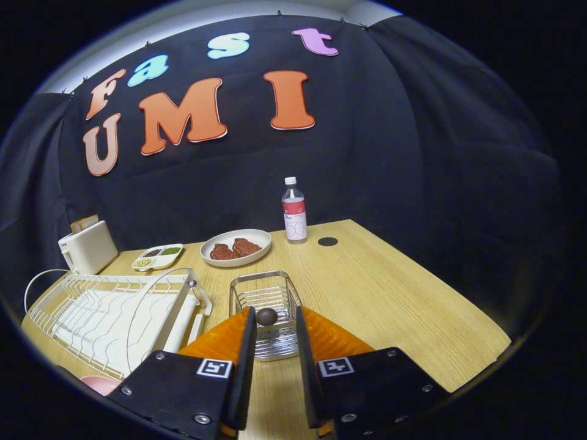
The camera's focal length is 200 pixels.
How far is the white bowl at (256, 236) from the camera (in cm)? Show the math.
Actual size ≈ 18.9 cm
Opposite edges: (201, 256), (271, 240)
Size in pixels = √((271 - 201)² + (256 - 240)²) = 72 px
Distance = focal length · actual size / size in pixels = 200 · 18.9 / 72 = 52.5 cm
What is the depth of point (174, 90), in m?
0.502
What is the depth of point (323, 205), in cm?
68.4
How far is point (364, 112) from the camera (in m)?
0.567
